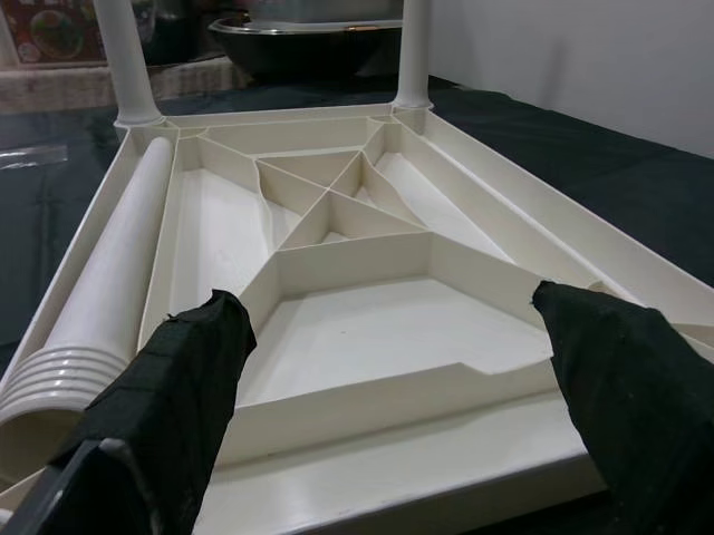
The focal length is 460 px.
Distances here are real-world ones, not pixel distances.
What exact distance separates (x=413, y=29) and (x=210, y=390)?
52.2cm

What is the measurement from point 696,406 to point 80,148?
0.589 metres

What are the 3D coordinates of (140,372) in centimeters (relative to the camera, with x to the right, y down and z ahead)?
(-3.2, 1.6, 6.7)

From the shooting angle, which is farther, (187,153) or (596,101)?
(596,101)

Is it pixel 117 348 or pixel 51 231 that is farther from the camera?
pixel 51 231

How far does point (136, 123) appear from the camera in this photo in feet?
1.568

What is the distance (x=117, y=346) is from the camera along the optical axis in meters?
0.173

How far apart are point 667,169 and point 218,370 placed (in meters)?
0.548

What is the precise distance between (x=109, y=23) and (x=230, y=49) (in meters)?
0.421

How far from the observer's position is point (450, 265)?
0.248 m

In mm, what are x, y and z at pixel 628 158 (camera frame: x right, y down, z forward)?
(301, -121, 508)

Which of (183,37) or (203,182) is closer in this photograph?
(203,182)

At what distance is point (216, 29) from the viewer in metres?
0.830

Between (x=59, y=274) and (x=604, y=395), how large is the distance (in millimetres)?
228

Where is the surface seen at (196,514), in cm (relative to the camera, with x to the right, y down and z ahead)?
(-2.7, 4.0, 7.4)

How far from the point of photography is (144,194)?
13.02 inches

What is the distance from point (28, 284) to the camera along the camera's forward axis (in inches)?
11.39

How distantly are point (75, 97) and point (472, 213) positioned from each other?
86.1 cm

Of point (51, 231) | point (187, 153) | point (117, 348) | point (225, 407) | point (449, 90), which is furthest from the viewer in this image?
point (449, 90)

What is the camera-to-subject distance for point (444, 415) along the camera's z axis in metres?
0.170

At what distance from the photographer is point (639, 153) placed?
0.529 metres

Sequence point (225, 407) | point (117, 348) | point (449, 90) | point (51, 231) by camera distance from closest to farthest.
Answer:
point (225, 407) → point (117, 348) → point (51, 231) → point (449, 90)

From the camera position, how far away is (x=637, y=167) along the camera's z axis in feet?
1.588
